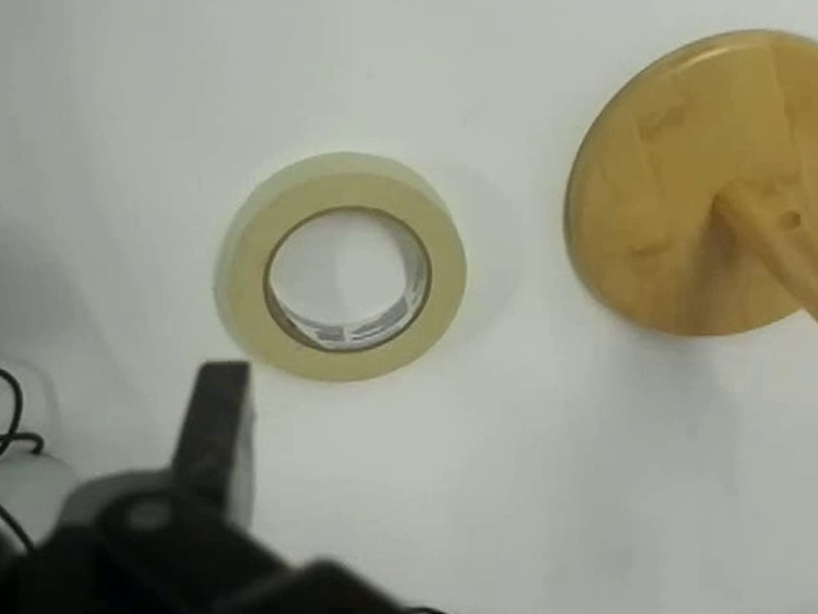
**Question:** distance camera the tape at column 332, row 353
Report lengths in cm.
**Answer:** Roughly 57.1 centimetres.

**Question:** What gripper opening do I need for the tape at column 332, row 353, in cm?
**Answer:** My estimate is 11.9 centimetres.

